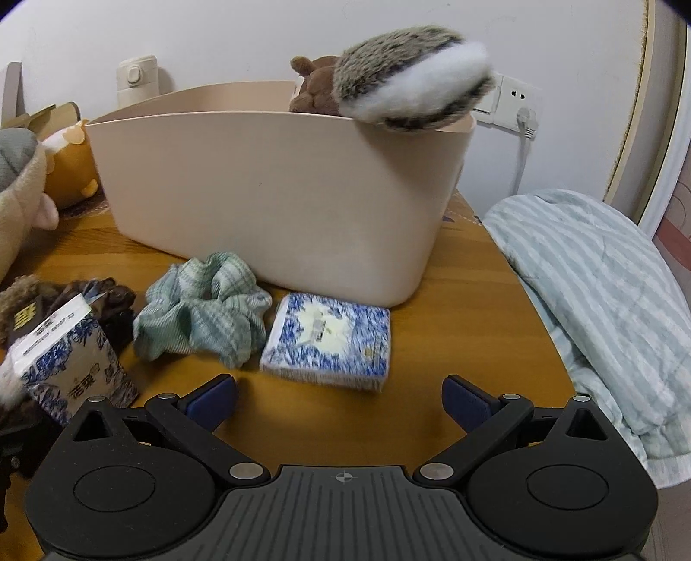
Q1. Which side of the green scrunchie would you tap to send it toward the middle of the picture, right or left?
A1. left

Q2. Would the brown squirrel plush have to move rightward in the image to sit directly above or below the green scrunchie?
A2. no

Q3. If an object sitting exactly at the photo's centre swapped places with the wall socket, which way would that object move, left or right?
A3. right

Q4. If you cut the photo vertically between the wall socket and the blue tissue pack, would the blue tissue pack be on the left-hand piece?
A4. yes

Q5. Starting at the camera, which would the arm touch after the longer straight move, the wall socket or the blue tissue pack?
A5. the wall socket

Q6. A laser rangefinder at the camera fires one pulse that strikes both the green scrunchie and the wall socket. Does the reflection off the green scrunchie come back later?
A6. no

